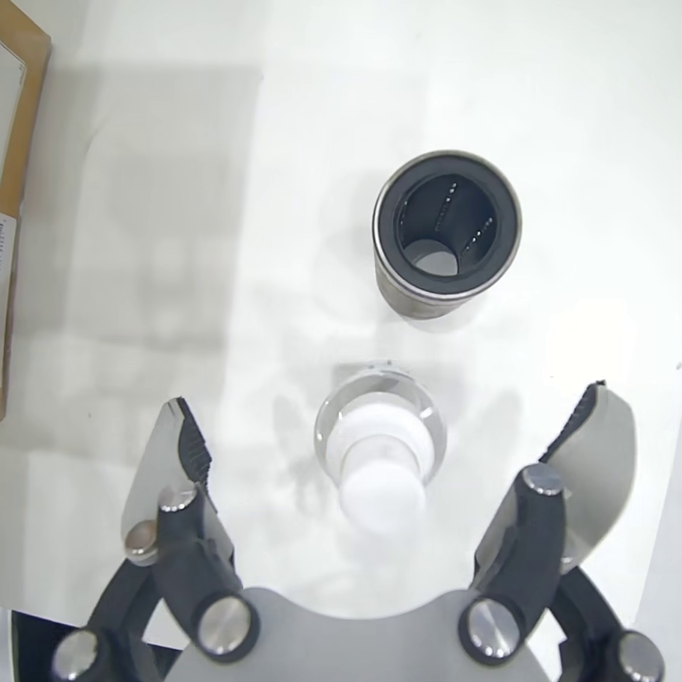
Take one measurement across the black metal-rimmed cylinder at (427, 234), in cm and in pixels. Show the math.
Physical size: about 5.1 cm
Opposite edges: (374, 240), (520, 226)
Apparent size = sqrt((520 - 374)^2 + (240 - 226)^2) = 147 px
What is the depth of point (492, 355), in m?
0.190
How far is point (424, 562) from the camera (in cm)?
20.0
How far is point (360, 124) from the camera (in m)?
0.186
